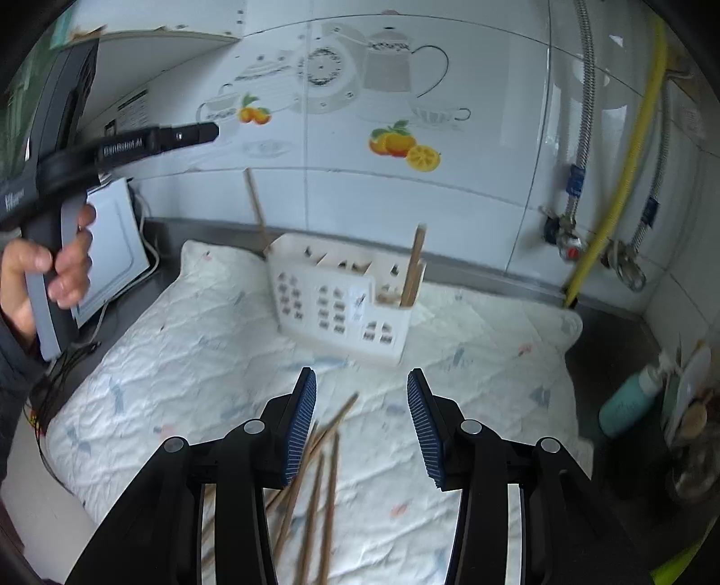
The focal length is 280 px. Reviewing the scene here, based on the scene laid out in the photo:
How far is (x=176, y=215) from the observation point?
1.705 feet

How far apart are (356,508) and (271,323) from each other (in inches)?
12.06

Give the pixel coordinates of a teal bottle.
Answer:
(630, 401)

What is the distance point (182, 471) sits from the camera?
2.06 inches

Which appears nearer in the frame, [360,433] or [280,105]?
[360,433]

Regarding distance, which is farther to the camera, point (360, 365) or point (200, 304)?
point (200, 304)

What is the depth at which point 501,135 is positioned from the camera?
0.895ft

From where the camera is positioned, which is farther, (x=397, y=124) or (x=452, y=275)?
(x=452, y=275)

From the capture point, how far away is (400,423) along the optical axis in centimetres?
31.0

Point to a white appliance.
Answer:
(113, 242)

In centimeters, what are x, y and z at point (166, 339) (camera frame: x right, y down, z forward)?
(-32.4, 5.7, 38.3)

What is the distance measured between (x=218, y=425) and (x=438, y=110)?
18.99 inches

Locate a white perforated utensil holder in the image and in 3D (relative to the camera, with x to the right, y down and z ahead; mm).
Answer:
[342, 305], at (-19, -1, 330)

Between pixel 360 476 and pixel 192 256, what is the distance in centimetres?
52.9

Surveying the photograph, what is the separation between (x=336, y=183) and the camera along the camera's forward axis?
386 millimetres

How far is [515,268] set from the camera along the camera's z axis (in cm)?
37.7

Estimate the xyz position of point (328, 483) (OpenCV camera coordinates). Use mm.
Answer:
(-32, 186, 246)

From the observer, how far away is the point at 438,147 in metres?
0.31

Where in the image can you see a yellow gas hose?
(635, 152)

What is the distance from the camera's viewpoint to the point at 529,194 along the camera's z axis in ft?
1.00

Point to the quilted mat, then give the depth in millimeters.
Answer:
[180,360], 355 millimeters

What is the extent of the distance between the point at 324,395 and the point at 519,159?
0.40m
